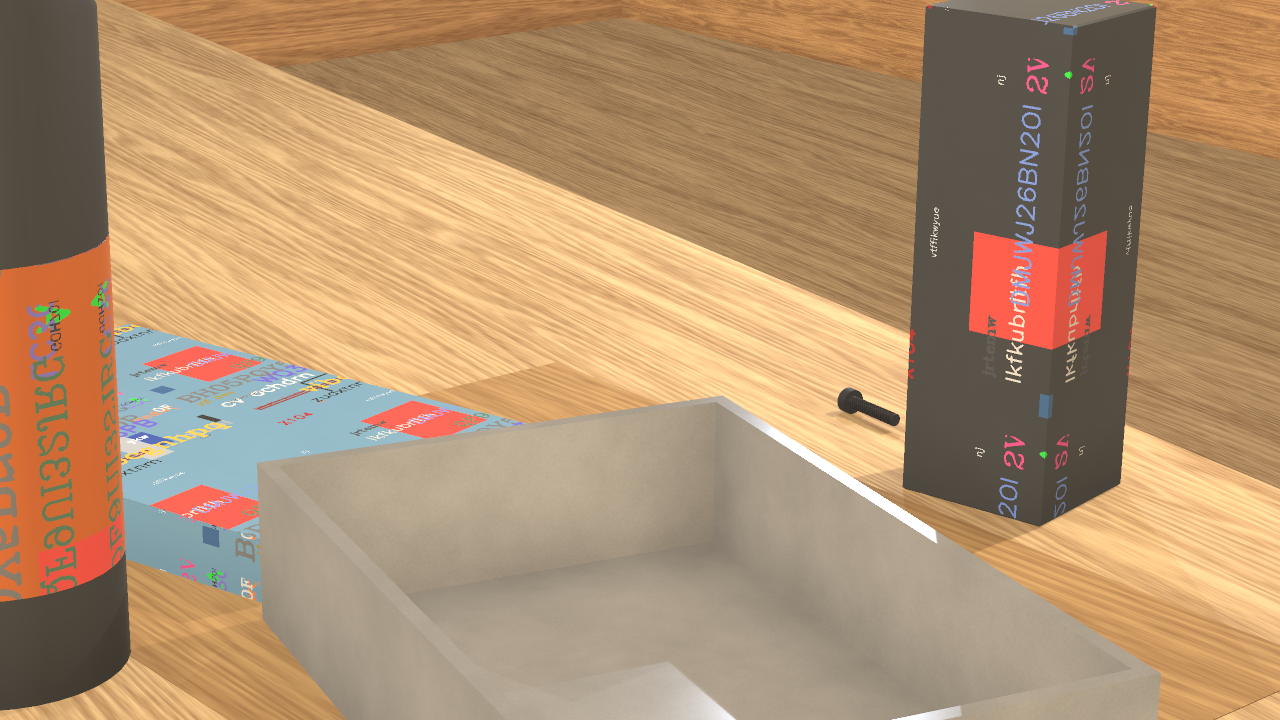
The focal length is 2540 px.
(1) What depth would a depth sensor at the camera report for the surface at [1164, 311] in centimeters? Digits only.
Solution: 344.1
(2) Is the bolt seen at [856, 403] located more distant from the camera compared to the box seen at [1026, 251]?
Solution: yes
(3) How far does the camera sit from the surface at [220, 54] in centimeters? Digits only.
Solution: 196.3
(4) What's the distance to the surface at [1129, 167] from the camera position in centimeters? Digits only.
Solution: 103.5
(5) For this image, determine the depth of the surface at [870, 166]. (in centimeters) Digits only.
Solution: 421.9
(6) Please identify which of the surface at [814, 475] and the surface at [127, 377] is nearest the camera.
Solution: surface at [814, 475]
